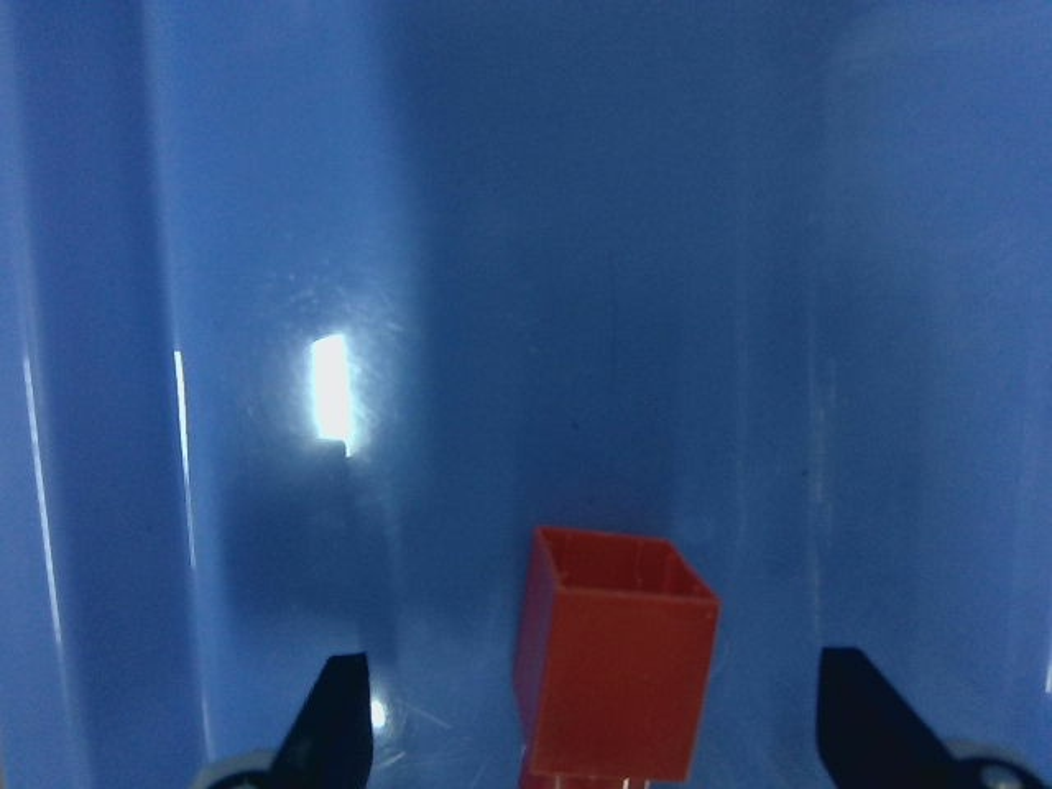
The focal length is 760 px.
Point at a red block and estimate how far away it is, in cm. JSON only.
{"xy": [618, 615], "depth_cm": 14.0}
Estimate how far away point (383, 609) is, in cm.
16.6
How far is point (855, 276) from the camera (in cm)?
16.7
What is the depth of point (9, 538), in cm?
13.0
